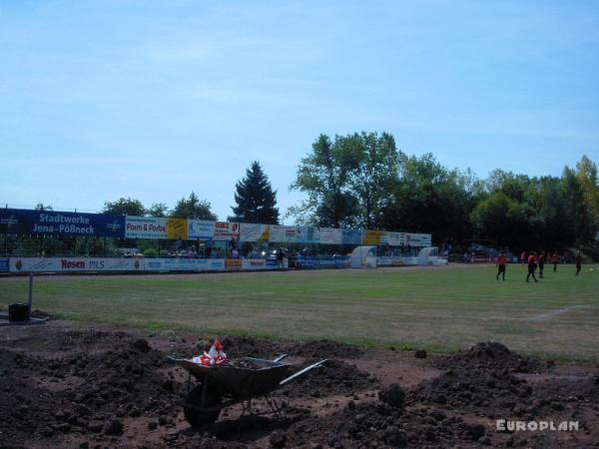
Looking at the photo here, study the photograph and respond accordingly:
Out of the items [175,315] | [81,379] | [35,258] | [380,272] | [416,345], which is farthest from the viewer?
[380,272]

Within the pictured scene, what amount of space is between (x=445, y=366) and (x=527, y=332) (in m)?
5.63

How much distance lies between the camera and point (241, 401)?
8.16 meters

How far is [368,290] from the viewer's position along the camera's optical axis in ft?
105

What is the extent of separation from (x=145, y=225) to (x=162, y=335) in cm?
3734

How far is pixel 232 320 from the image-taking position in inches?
722

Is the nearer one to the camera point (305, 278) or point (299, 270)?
point (305, 278)

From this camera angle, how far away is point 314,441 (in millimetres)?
7230

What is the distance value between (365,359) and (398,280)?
30593mm

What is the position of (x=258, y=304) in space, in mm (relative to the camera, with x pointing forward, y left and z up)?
(23516, 1506, -2922)

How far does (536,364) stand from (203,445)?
22.7 ft

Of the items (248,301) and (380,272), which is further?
(380,272)

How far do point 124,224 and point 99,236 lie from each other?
7.18 feet

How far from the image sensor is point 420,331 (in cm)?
1608

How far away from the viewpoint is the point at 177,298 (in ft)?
85.5

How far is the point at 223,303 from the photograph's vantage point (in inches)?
942

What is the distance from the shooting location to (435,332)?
1590 centimetres

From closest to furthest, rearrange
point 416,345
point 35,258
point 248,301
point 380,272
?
point 416,345 → point 248,301 → point 35,258 → point 380,272

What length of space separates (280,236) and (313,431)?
2308 inches

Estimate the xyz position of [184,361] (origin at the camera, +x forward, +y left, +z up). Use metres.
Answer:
(7.88, 1.40, -1.67)

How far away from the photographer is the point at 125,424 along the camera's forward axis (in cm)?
834

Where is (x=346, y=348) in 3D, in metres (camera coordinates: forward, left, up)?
(12.85, -0.94, -2.47)

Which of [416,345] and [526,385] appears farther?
[416,345]
